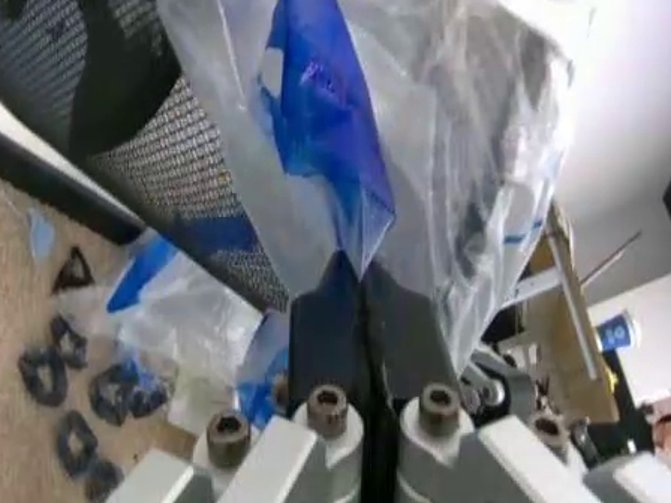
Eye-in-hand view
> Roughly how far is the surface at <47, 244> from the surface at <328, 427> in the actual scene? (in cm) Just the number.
59.8
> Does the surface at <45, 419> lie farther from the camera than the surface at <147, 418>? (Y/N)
N.
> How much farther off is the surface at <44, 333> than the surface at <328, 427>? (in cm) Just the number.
44.9
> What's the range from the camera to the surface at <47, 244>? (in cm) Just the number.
57.4
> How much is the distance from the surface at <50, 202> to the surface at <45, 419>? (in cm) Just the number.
20.3
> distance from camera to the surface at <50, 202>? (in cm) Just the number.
58.7
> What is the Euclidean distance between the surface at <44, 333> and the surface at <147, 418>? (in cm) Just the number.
16.3
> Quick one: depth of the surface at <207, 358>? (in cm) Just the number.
63.6
